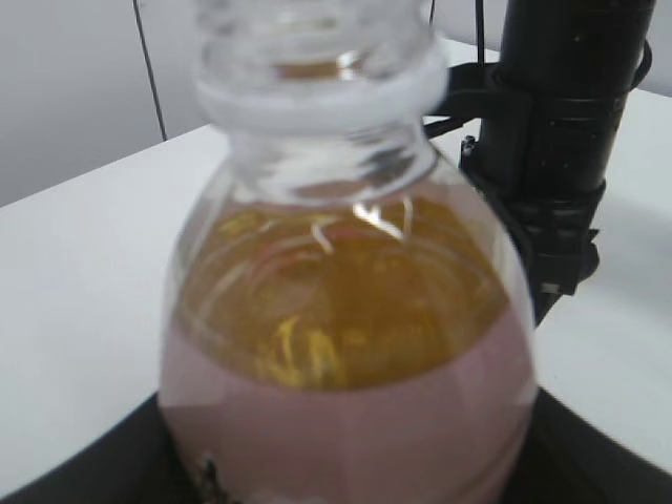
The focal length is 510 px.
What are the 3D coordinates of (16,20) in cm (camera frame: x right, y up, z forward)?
(-24.7, 16.6, 40.2)

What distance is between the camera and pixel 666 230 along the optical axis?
35.5cm

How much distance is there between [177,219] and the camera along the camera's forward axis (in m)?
0.352

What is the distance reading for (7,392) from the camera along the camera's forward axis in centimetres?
24.5

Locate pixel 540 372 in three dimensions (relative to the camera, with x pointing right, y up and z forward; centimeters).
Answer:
(10.3, -6.9, 26.2)

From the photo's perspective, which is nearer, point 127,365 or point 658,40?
point 127,365

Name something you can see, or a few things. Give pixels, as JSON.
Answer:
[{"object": "bottle", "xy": [347, 315]}]

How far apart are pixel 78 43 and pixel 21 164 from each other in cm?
11.6

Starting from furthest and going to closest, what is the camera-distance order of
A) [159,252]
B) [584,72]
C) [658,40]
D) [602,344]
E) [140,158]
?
1. [658,40]
2. [140,158]
3. [159,252]
4. [602,344]
5. [584,72]

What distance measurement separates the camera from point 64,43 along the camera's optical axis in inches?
17.34

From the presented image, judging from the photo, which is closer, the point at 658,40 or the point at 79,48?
the point at 79,48

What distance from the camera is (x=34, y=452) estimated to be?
22.2 cm

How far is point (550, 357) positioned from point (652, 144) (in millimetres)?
282

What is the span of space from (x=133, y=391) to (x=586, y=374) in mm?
221

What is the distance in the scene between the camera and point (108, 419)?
23.4 centimetres

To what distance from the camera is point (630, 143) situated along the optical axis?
451mm

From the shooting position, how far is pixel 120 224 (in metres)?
0.347

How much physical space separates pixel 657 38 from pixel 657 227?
0.284 m
